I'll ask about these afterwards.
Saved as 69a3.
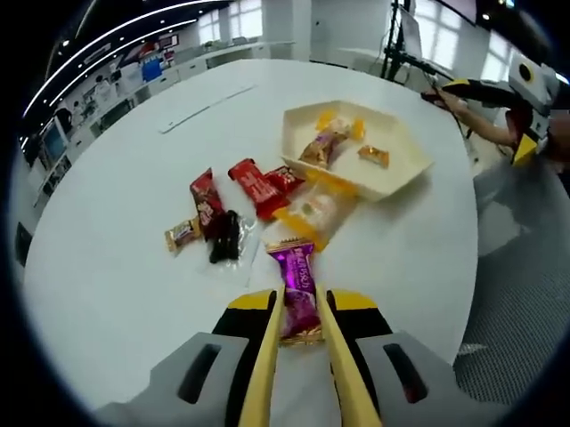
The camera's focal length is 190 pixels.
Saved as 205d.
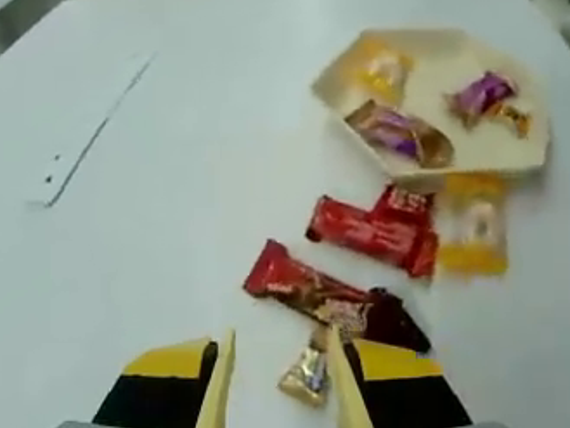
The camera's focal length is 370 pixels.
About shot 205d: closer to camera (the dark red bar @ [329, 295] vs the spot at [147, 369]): The spot at [147, 369]
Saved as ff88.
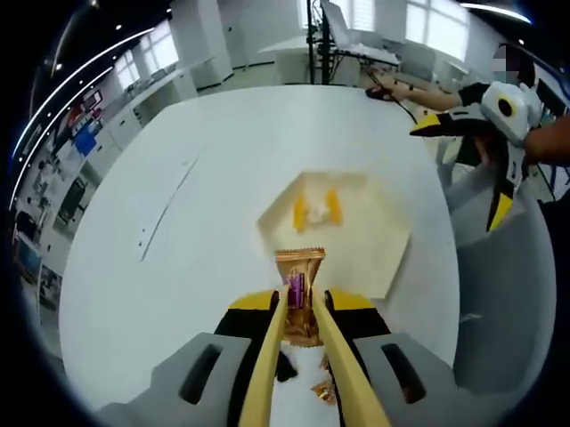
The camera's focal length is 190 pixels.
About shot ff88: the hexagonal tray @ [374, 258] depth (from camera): 24.7 centimeters
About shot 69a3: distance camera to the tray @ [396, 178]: 21.3 centimeters
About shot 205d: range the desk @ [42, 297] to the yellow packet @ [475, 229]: 32.9 centimeters
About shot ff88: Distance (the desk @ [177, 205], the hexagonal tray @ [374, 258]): 38.3 centimeters
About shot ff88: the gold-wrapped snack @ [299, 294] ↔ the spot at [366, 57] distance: 77.8 centimeters
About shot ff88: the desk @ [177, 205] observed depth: 33.8 centimeters
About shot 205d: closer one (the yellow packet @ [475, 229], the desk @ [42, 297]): The yellow packet
